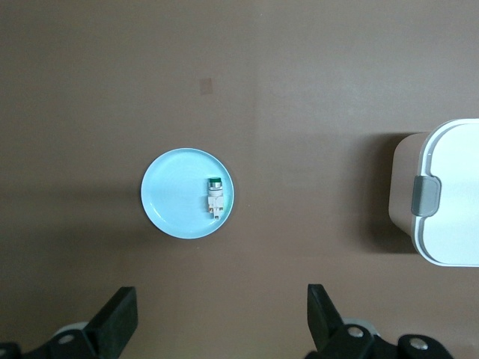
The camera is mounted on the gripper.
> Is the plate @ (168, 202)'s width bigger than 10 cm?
yes
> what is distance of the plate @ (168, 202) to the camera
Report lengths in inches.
23.3
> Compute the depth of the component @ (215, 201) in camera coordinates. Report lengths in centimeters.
56.4
